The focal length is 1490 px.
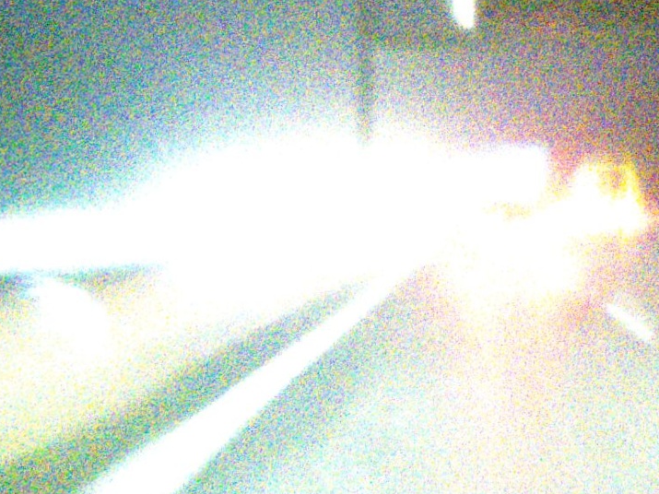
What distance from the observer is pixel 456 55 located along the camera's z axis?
177 ft

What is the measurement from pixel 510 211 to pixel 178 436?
68.6 ft

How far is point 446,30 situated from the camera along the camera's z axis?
5392 centimetres

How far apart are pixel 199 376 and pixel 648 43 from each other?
4275 centimetres

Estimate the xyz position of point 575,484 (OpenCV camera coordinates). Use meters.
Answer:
(1.34, 1.23, 8.04)

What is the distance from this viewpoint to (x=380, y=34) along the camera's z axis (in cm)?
5446

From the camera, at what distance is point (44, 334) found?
10317mm

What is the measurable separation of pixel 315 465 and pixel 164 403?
2984mm

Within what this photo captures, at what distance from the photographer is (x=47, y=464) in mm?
8800

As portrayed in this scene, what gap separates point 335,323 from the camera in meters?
19.0

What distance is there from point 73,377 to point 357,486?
3327mm

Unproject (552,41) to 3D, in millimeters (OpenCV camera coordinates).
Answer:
(8182, -7182, 54038)

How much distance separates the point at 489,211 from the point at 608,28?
25397 millimetres

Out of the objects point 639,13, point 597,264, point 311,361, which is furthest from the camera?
point 639,13

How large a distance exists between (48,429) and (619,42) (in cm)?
4639

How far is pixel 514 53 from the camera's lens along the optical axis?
177 ft

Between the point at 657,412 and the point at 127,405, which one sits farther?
the point at 127,405

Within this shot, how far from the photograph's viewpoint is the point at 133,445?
9.53m

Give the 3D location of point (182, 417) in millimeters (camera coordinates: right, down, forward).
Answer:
(-1030, 1157, 10884)

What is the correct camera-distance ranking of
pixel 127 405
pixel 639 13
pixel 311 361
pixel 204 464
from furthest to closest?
pixel 639 13 > pixel 311 361 > pixel 127 405 > pixel 204 464

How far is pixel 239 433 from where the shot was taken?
10142 mm

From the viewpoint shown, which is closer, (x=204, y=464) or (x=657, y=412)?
(x=204, y=464)

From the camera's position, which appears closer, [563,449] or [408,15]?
[563,449]
